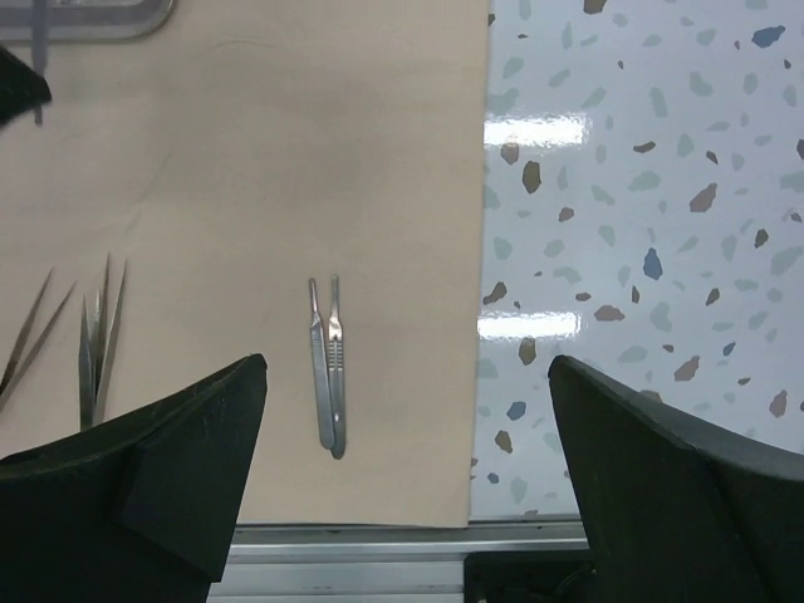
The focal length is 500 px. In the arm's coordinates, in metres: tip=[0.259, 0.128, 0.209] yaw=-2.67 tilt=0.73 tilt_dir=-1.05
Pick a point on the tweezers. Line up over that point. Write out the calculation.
Tweezers: at (329, 378)
Where the gripper would land: (423, 294)
Offset right in the image ≈ -0.067 m
Offset up in the image ≈ -0.060 m
Image right, in the arm's axes = (cos(yaw), sin(yaw)) = (cos(-2.67), sin(-2.67)) = (-0.891, -0.454)
Image up, in the arm's axes = (-sin(yaw), cos(yaw)) = (0.454, -0.891)
Move = offset right × image right + offset up × image up = -0.067 × (-0.891, -0.454) + (-0.060) × (0.454, -0.891) = (0.032, 0.084) m
Goal = tip + move = (0.259, 0.128) + (0.032, 0.084) = (0.291, 0.212) m
Length of the move = √(0.032² + 0.084²) = 0.090 m
Lined up already (within 0.02 m)? 0.090 ≥ 0.02, so no
